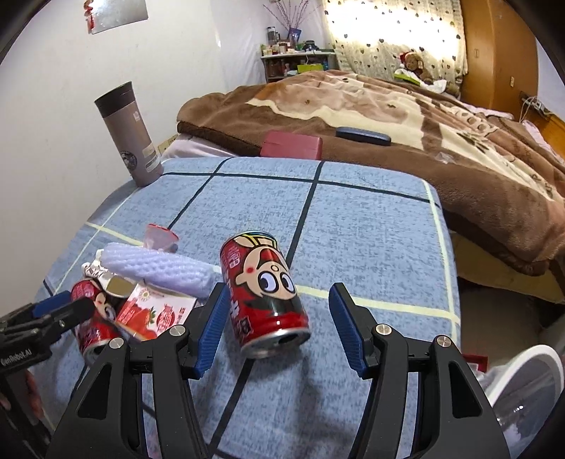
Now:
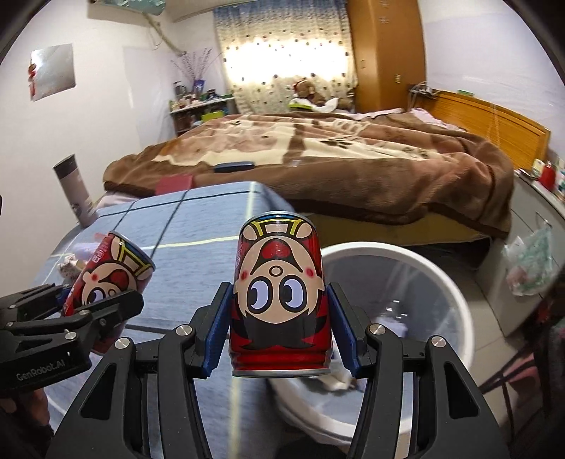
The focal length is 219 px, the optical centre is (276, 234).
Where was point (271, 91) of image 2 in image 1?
[375, 55]
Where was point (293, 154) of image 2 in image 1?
[432, 141]
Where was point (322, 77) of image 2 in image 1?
[431, 54]
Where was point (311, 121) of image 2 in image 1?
[430, 100]
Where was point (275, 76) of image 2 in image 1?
[382, 40]
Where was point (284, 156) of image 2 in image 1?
[423, 140]
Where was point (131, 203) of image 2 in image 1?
[220, 161]
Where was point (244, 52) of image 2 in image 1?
[347, 8]
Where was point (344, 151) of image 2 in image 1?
[483, 156]
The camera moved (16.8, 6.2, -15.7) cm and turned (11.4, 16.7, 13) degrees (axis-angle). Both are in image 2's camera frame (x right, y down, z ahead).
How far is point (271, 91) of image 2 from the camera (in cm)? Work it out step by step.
Same point in image 1: (375, 55)
Lens distortion: too large to triangulate
Depth by eye ≈ 219.3 cm
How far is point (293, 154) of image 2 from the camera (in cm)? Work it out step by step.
Same point in image 1: (432, 141)
Lens distortion: too large to triangulate
Depth by eye ≈ 78.1 cm
